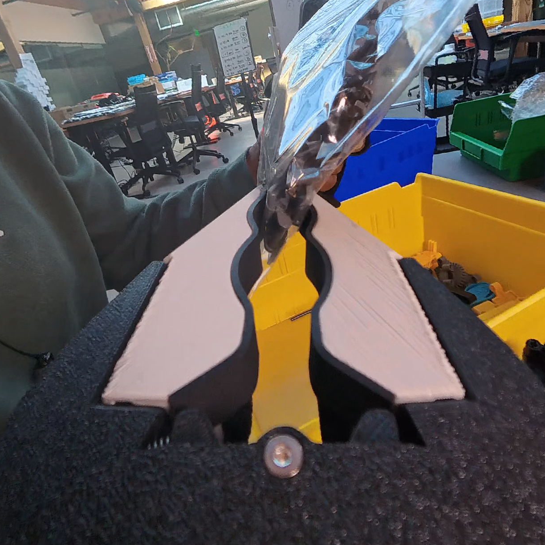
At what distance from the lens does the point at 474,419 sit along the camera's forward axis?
0.063 metres

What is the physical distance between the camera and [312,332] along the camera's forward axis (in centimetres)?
7.8

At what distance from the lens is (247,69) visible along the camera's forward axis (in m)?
2.262

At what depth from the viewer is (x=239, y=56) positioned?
2.232 m

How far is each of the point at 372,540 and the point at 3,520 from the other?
1.92 inches

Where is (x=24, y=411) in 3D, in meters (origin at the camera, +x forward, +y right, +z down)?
(0.067, -0.042, 0.023)

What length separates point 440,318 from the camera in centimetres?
7.9

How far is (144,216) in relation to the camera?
443 millimetres

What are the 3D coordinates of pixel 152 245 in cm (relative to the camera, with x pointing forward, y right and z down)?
(43.7, -14.3, -3.7)

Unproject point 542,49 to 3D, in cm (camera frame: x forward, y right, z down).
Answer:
(300.2, 254.1, -210.9)

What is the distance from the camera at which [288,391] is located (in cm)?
32.0

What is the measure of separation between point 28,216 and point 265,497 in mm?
343

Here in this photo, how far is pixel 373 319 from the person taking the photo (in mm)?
80

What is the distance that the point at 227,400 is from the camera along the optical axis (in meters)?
0.075
